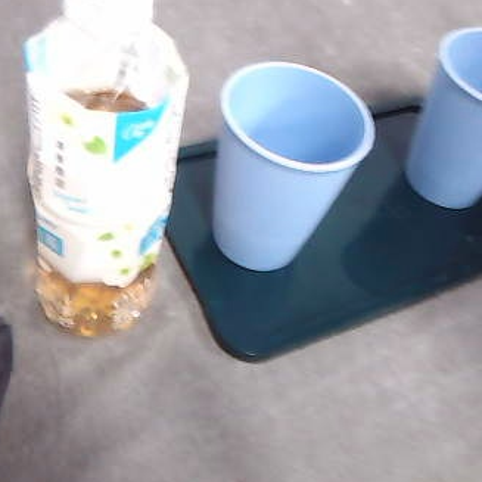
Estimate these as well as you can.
Question: Sweeping the blue cup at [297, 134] closer to the bottle at [106, 74]: fingers go on which side of the blue cup, left or right, in the camera view?
Answer: right

Question: If you flipped this picture across its vertical axis, on which side of the blue cup would the bottle at [106, 74] be: right or left?
Answer: right

Question: Turning the photo upside down by spinning it 180 degrees, on which side would the tray at [385, 251] appear, right or left?
Answer: left

